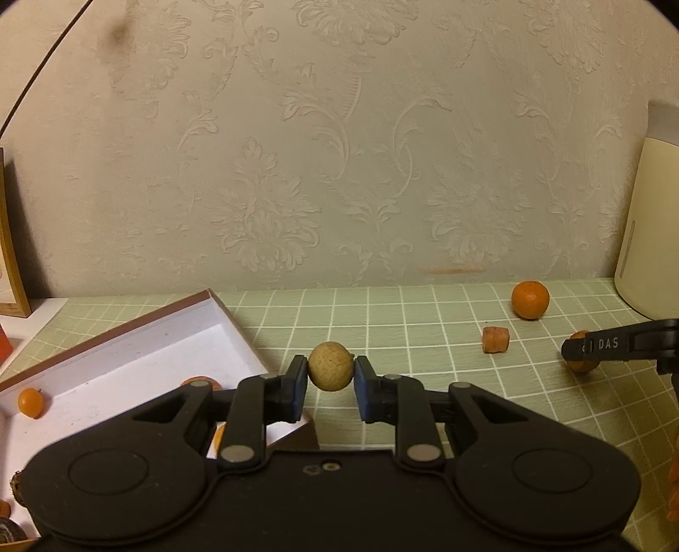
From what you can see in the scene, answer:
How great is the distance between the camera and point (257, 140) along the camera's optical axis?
0.310 metres

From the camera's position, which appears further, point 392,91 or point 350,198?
point 350,198

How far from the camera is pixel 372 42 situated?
24.7 centimetres

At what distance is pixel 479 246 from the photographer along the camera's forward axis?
34.4 cm

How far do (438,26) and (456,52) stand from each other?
3.4 cm

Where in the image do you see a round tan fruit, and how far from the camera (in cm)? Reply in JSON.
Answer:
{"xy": [331, 369], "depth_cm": 13.7}

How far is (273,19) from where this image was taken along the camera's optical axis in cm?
23.9

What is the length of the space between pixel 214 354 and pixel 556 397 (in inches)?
11.82

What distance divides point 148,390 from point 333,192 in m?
0.274

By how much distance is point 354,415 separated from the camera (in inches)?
8.31

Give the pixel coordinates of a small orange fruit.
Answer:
[31, 401]

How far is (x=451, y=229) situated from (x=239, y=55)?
12.13 inches

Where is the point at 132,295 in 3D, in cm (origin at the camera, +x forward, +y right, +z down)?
(40.1, -29.6, 1.2)

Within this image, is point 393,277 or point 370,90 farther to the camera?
point 393,277

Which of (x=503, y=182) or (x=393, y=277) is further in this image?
(x=393, y=277)

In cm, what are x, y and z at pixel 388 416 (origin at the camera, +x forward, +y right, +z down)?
(9.7, 1.9, 4.2)

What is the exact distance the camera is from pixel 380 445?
18.7 cm

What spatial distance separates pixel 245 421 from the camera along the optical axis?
0.072 meters

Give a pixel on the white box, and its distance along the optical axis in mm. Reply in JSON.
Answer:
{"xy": [127, 360], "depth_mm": 269}

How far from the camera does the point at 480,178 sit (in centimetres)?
30.6
